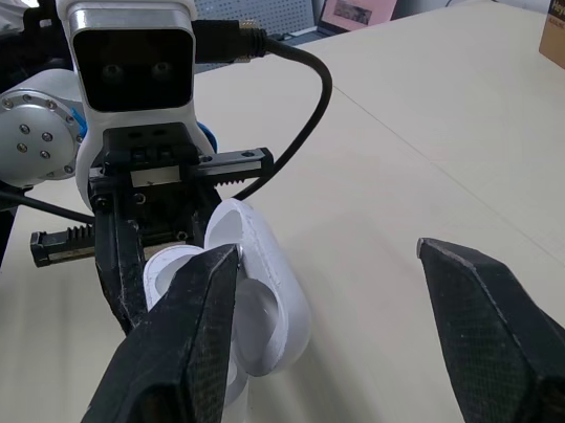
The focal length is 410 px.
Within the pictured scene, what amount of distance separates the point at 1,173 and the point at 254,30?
0.168m

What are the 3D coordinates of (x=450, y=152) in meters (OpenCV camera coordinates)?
(0.157, -0.055, 0.378)

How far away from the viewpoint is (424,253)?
0.323 feet

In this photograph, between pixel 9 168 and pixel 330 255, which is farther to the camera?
pixel 330 255

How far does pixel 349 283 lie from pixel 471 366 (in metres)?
0.206

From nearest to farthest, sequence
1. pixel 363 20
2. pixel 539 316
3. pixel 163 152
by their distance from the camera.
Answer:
pixel 539 316 → pixel 163 152 → pixel 363 20

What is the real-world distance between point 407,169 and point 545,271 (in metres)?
0.146

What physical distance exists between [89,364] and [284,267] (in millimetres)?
227

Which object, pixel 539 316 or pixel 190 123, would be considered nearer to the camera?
pixel 539 316

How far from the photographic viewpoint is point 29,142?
219 millimetres

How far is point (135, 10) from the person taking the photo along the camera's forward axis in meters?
0.131

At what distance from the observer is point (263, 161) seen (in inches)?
7.12

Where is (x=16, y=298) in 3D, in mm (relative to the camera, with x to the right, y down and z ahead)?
(-207, 68, 324)

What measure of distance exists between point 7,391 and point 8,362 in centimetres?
2.3

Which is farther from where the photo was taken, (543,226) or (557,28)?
(557,28)

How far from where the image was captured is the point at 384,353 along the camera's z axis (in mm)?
235

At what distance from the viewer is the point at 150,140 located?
164 mm

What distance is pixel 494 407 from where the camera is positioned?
0.215ft

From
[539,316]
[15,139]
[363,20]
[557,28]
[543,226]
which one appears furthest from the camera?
[363,20]

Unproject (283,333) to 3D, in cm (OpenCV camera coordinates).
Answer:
(0.0, 2.6, 8.7)

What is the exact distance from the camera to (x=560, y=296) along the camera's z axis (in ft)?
0.801

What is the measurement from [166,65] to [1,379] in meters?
0.248

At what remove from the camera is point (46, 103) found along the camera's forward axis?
0.213 metres
